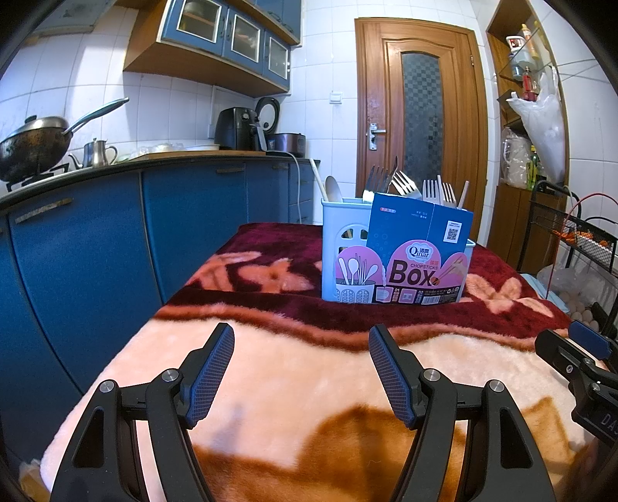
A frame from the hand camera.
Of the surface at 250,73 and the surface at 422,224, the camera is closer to the surface at 422,224.
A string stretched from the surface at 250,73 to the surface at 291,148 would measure 53.8cm.
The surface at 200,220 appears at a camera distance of 71.6cm.
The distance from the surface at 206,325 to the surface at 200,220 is 58.9cm.
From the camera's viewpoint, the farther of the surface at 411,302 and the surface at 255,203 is the surface at 255,203.
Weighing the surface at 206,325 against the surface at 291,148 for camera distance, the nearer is the surface at 206,325.
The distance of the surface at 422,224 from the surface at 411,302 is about 9.1cm.
